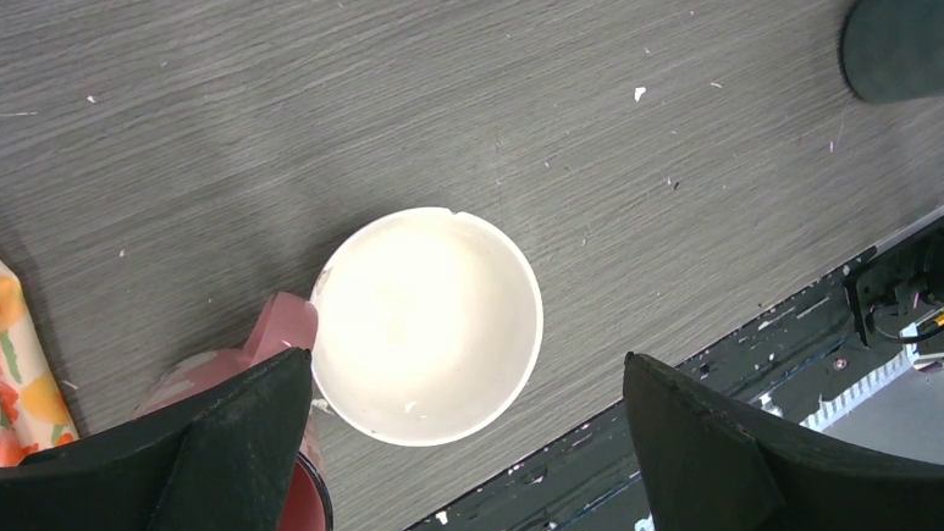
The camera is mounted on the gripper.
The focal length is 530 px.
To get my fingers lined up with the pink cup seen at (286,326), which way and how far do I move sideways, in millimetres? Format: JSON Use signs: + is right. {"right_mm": -66}
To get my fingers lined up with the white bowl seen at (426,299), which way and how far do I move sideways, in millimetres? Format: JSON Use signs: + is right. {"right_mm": -25}
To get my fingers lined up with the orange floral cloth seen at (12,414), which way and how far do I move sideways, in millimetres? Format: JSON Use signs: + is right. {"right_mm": -204}
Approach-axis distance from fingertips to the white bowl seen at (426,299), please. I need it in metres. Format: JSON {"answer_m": 0.11}
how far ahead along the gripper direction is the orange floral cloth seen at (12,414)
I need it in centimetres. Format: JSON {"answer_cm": 3}
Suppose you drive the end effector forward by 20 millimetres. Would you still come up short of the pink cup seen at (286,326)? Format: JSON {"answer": true}
